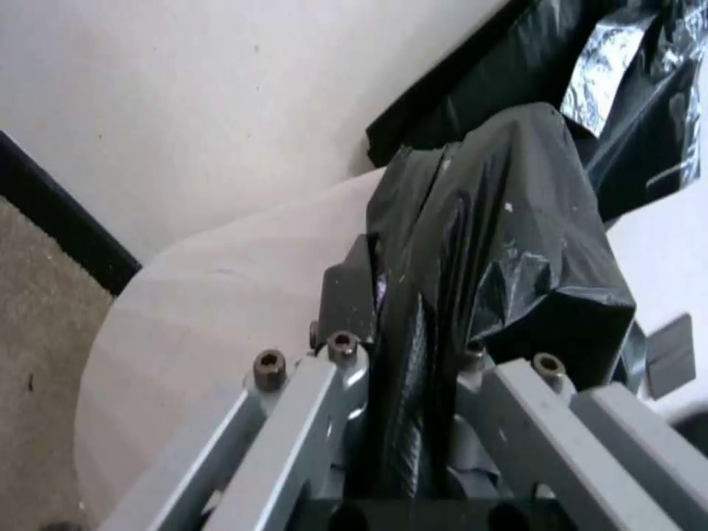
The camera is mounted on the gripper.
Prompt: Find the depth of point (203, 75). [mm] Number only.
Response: 416

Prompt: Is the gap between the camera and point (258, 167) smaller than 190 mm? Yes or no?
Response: no

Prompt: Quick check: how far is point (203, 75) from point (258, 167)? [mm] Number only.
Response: 102

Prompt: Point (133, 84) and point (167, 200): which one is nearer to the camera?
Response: point (133, 84)

